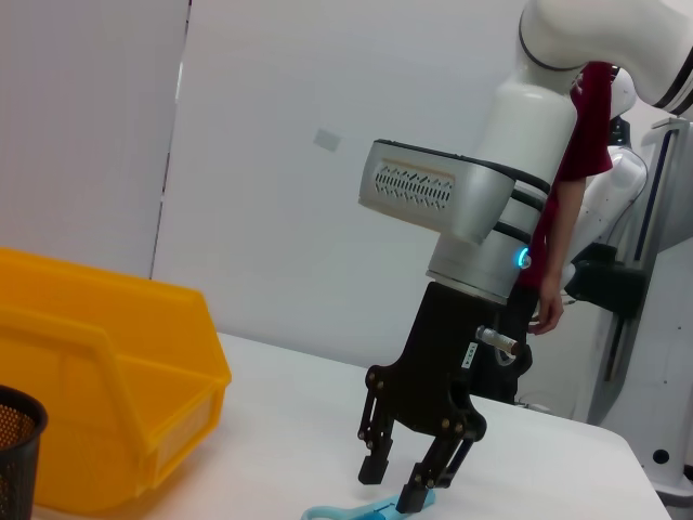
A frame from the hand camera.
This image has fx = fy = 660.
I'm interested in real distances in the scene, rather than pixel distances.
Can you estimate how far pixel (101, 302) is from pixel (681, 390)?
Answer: 182.8 centimetres
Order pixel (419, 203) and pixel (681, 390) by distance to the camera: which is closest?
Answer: pixel (419, 203)
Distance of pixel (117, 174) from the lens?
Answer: 76.2 centimetres
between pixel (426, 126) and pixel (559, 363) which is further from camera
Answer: pixel (559, 363)
